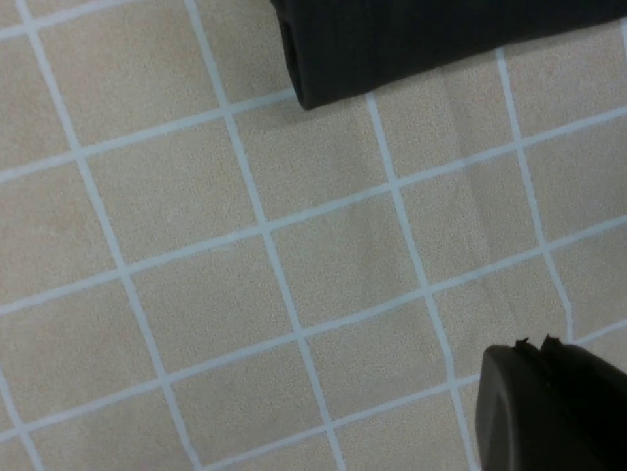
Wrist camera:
Depth estimate for the spot at <522, 151>, please.
Options: 0.21 meters | 0.30 meters
0.21 meters
Need depth of the spot at <541, 171> from the camera.
Options: 1.44 meters | 0.40 meters | 0.21 meters | 0.76 meters
0.21 meters
The spot at <364, 223> and the spot at <189, 331>: distance?
Options: 0.03 meters | 0.05 meters | 0.07 meters
0.07 meters
